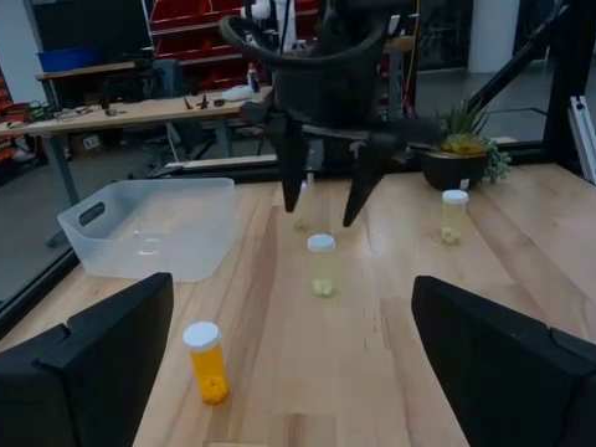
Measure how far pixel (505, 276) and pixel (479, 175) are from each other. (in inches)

9.6 in.

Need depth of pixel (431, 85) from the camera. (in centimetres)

500.5 cm.

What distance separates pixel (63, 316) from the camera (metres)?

0.415 m.

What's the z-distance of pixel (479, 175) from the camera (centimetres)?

62.8 cm.

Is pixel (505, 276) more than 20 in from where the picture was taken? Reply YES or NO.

NO.

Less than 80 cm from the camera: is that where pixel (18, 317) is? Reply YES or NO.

YES.

